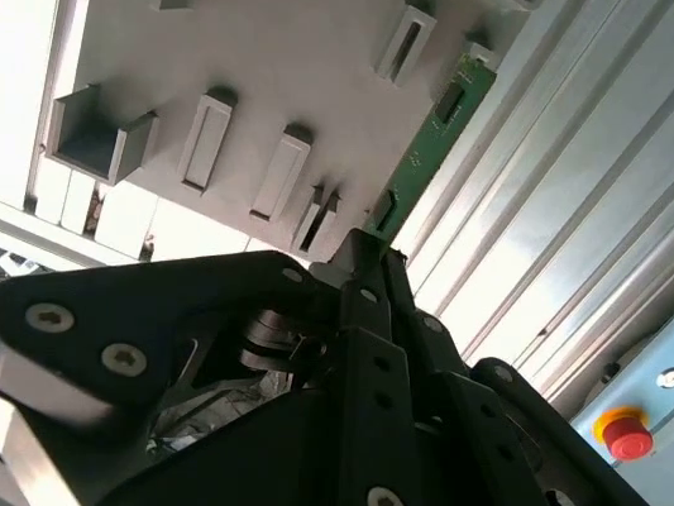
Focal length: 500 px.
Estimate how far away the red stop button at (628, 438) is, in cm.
34.9
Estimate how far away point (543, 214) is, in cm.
31.5
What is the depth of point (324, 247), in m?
0.32
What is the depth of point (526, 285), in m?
0.34
